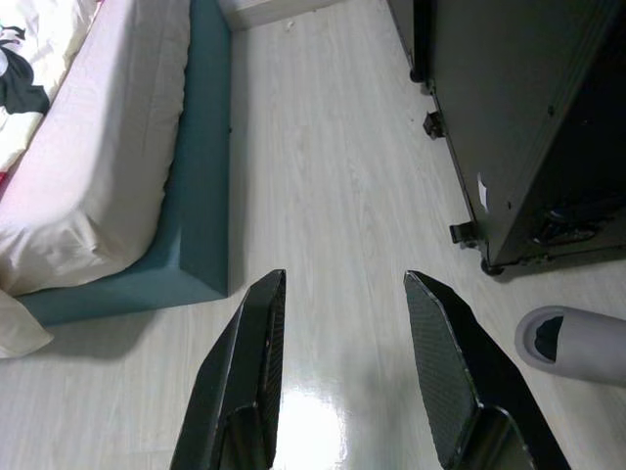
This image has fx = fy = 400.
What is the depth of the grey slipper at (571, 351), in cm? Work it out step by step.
True size ~ 11.0 cm
Edge pixels: (567, 377), (578, 308)
Size in pixels = sqrt((578 - 567)**2 + (377 - 308)**2) = 70 px
Depth = focal length * true size / size in pixels = 400 * 11.0 / 70 = 62.9 cm
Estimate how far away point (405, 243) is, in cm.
82.3
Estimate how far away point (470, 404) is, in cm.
6.7
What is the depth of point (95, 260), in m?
0.641
